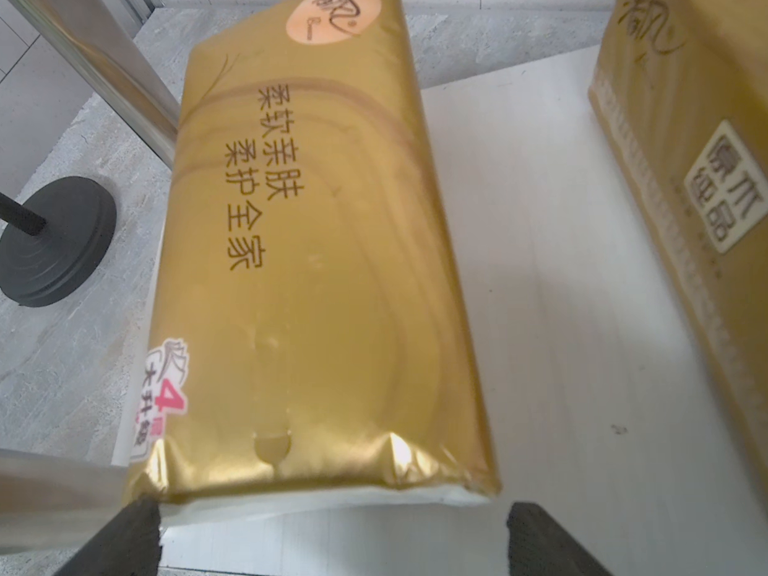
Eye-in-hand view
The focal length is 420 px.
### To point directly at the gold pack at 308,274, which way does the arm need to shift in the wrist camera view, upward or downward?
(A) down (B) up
B

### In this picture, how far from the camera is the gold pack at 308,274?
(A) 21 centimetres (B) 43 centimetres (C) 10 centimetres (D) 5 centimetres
C

